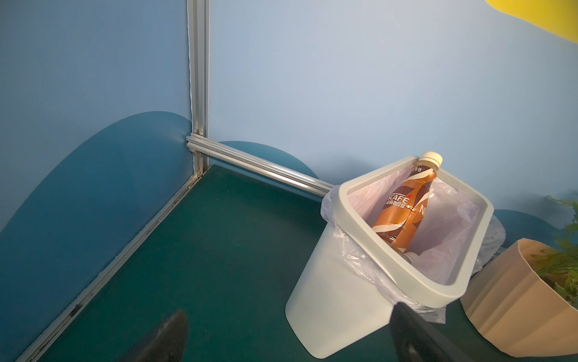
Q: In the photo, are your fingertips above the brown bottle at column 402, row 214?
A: No.
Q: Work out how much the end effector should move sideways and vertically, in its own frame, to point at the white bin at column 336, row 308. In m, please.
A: To line the gripper up with the white bin at column 336, row 308 in its own frame, it should move 0.067m right and 0.147m down.
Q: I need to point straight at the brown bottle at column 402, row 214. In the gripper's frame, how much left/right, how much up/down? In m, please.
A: It's 0.179m right and 0.072m down in the gripper's frame.
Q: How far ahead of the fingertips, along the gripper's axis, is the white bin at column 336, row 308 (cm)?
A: 10.7cm ahead.
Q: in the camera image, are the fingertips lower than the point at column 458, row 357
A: No.
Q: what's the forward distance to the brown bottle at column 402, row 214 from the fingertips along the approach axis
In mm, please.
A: Still 196mm.
